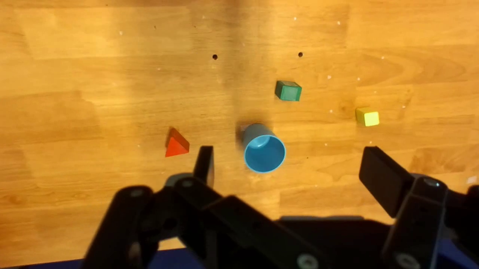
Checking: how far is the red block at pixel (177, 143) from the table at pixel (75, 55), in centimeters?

Looks like 23.9 cm.

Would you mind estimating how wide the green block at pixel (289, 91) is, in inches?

roughly 1.5 in

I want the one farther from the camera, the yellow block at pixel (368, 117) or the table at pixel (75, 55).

Looks like the yellow block.

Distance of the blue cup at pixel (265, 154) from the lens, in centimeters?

Roughly 58.6 cm from the viewpoint.

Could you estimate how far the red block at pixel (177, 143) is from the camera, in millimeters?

Estimated at 538 mm.

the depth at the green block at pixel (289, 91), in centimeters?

I'd say 52.6 cm.

